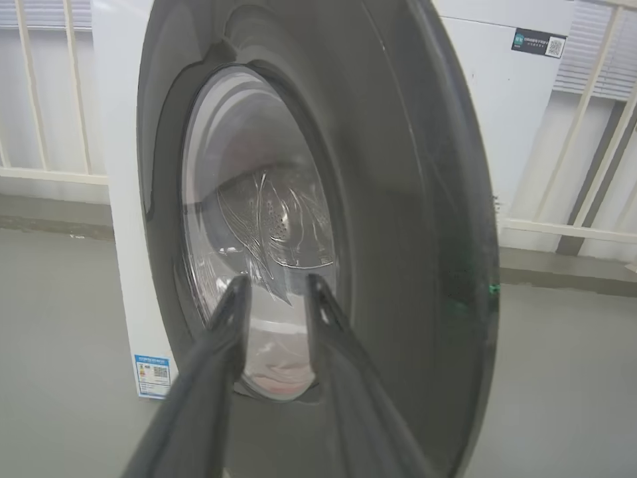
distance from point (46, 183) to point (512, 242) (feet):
7.9
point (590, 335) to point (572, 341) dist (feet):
0.4
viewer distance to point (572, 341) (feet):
3.9
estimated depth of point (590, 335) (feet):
4.1
